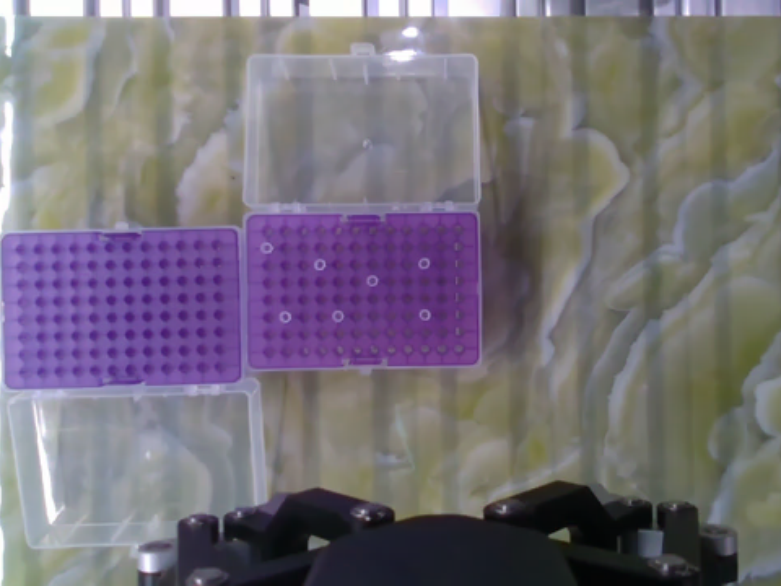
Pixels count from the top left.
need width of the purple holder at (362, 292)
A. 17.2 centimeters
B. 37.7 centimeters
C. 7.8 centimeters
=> C. 7.8 centimeters
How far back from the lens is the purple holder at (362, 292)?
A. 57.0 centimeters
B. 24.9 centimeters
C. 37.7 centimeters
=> C. 37.7 centimeters
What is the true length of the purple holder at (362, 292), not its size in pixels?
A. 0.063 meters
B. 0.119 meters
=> B. 0.119 meters
